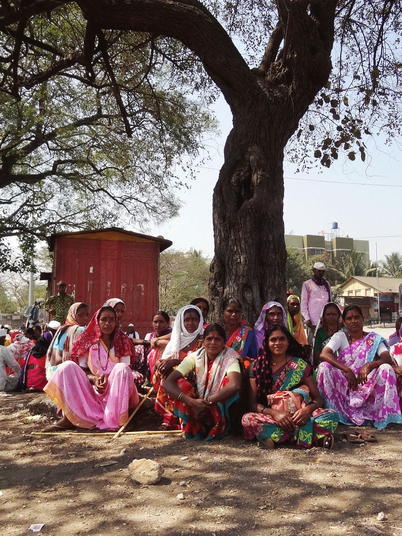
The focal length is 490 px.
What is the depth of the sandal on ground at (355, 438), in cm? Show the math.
Opposite edges: (344, 438), (364, 439)
True size ≈ 16.5 cm
Apparent size = √((364 - 344)² + (439 - 438)²) = 20 px
Distance from the camera = focal length × true size / apparent size = 490 × 16.5 / 20 = 404.2 cm
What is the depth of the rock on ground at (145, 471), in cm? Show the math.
Opposite edges: (128, 470), (163, 470)
True size ≈ 23.6 cm
Apparent size = 163 - 128 = 35 px
Distance from the camera = focal length × true size / apparent size = 490 × 23.6 / 35 = 330.4 cm
